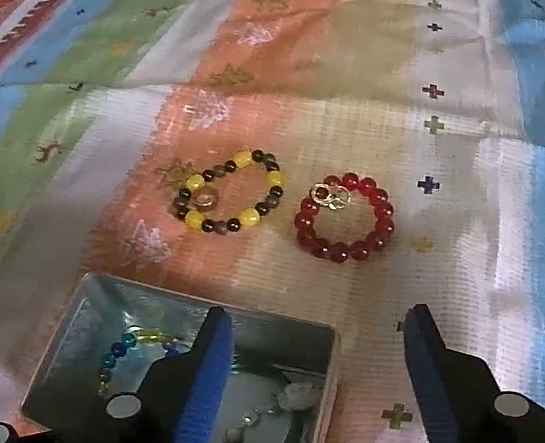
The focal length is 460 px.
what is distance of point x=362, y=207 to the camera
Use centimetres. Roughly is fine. 32
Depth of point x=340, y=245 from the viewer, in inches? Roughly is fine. 12
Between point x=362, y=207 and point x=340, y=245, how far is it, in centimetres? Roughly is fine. 4
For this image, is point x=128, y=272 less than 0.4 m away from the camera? Yep
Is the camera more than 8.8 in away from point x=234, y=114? Yep
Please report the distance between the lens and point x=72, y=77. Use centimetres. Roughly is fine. 45
